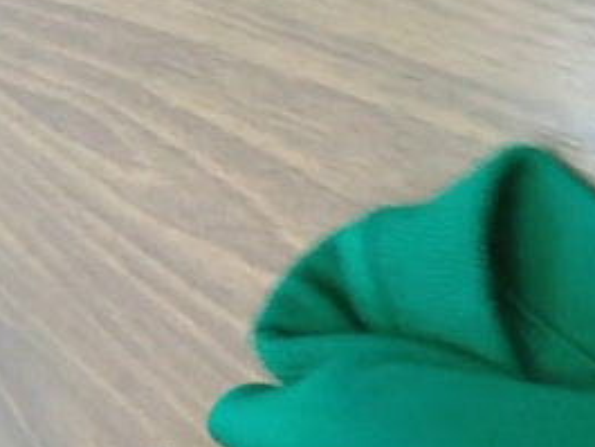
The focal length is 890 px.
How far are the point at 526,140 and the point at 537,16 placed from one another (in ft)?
0.051

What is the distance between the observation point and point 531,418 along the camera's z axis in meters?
0.103

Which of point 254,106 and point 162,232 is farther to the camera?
point 162,232

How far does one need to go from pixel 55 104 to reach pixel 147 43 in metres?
0.063

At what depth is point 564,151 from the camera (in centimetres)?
11.6

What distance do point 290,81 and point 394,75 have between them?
28 millimetres

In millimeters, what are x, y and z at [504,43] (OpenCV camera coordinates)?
(27, -24, 125)

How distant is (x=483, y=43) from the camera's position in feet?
0.419

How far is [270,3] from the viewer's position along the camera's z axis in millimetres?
170

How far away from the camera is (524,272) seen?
11.7 centimetres

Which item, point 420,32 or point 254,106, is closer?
point 420,32

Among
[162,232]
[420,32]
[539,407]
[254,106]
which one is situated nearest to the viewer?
[539,407]

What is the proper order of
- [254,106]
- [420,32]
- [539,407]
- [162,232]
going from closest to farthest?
1. [539,407]
2. [420,32]
3. [254,106]
4. [162,232]

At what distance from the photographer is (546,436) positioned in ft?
0.329

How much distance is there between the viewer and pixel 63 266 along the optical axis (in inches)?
10.38

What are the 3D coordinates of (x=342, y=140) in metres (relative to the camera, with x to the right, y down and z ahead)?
(0.007, -0.013, 0.154)

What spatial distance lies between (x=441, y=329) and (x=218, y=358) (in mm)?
79

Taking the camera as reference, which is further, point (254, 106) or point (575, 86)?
point (254, 106)

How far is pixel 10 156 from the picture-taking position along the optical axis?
0.301 m

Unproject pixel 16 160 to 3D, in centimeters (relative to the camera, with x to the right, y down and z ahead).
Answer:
(-9.4, -2.1, 29.7)

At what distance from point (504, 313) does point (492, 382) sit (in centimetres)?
1.2

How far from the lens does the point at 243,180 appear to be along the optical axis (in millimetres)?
179

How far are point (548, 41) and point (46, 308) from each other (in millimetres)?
202
